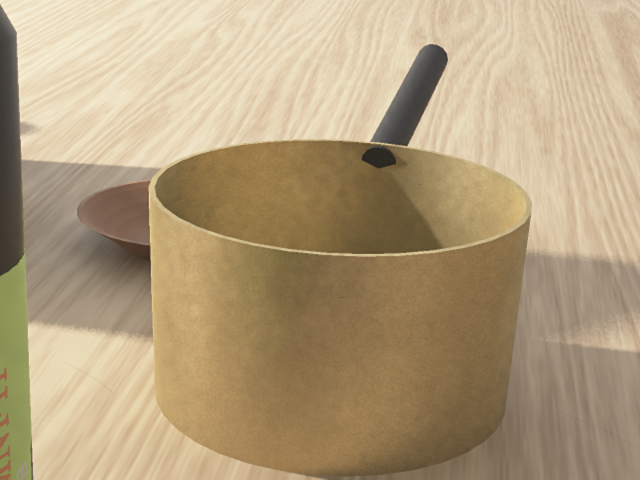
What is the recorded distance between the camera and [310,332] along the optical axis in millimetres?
593

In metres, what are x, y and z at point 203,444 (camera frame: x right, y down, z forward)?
(-0.058, 0.103, 0.642)

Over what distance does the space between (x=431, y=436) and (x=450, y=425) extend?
0.012 meters

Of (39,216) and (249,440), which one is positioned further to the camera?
(39,216)

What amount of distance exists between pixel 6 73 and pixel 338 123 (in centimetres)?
85.7

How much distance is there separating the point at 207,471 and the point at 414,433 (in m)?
0.102

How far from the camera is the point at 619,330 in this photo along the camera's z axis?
0.804 meters

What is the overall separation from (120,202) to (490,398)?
39.5 centimetres

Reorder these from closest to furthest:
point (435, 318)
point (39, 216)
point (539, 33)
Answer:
point (435, 318) → point (39, 216) → point (539, 33)

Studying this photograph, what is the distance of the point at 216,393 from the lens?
0.625 m

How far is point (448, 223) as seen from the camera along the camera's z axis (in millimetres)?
751

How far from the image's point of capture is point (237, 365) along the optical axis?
61.2 cm

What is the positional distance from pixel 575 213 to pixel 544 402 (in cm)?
34.8

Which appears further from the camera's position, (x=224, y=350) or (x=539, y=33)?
(x=539, y=33)

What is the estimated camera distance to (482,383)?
0.640 meters

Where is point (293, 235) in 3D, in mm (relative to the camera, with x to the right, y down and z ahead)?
(-16, -3, 779)

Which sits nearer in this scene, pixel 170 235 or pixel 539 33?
pixel 170 235

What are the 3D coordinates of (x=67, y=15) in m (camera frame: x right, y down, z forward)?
(-0.346, -0.308, 1.753)

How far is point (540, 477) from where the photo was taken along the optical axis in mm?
627

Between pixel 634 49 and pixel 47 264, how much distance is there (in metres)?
1.062

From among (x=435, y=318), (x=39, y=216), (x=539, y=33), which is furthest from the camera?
(x=539, y=33)

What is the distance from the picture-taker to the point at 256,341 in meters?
0.602

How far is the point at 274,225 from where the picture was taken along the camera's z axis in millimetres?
772
